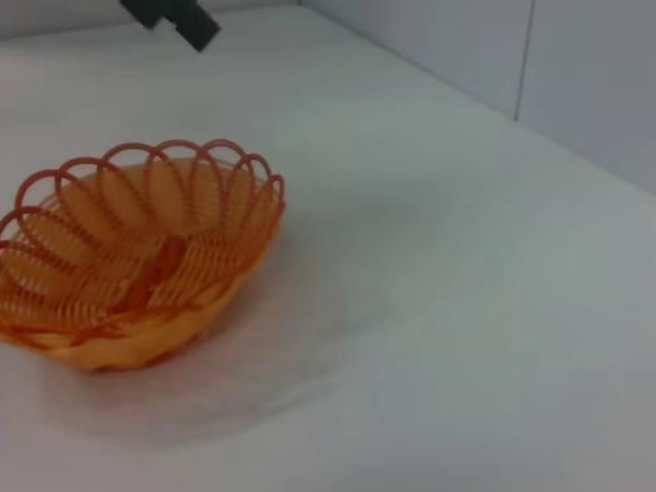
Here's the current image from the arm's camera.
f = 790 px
distance camera point column 486, row 482
(in cm) No need to be exact.
It's 31 cm away.
Checking: how far is point column 266, row 392 from my camera right now? (in cm) No need to be exact.
Around 36 cm.
How far does point column 446, row 226 sit from point column 205, row 424? (in cm) No need to be exact.
Around 21 cm.
How far apart, point to point, are point column 266, row 392 and point column 615, row 400? (in cm) No need to be exact.
It comes to 16 cm.
which of point column 615, row 400 and point column 482, row 207 does the camera see from farther away
The more distant is point column 482, row 207.
How far into the scene is point column 446, row 226, counting from the camera? (in cm) No need to be exact.
Roughly 49 cm from the viewpoint.
i need the depth for point column 205, row 424
(in cm) No need to be exact.
About 34 cm from the camera.
